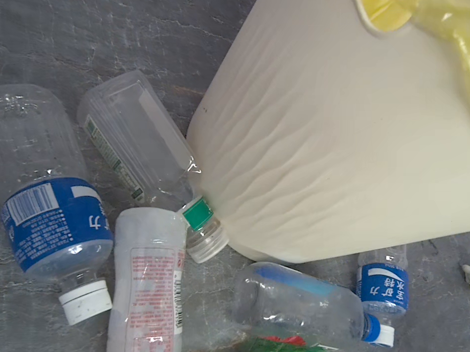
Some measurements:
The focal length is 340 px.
**Question:** Would a person facing the camera need to reach to their left to get the red-capped white bottle located at column 149, row 230?
**Answer:** No

**Question:** If image x increased to the left instead, would the x of the red-capped white bottle located at column 149, row 230 minus the x of the blue-labelled bottle located at column 20, row 124 be negative or positive?
**Answer:** Negative

**Question:** Rotate the picture 90 degrees anticlockwise: which edge, top or bottom, is the blue-labelled bottle located at column 20, row 124 now closer to?
**Answer:** Bottom

